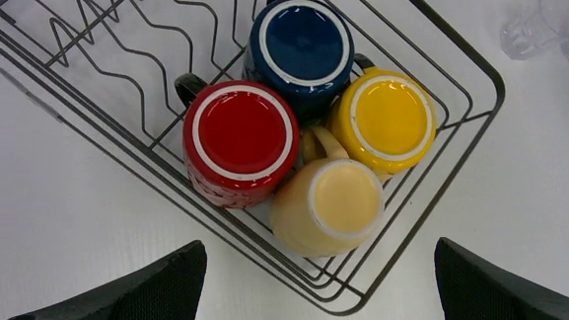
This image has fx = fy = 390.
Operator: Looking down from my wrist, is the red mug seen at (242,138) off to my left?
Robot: yep
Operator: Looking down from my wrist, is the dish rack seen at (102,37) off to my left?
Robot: yep
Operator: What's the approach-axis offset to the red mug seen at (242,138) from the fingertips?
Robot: Approximately 0.125 m.
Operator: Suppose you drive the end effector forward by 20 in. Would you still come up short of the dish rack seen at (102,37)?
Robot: nope
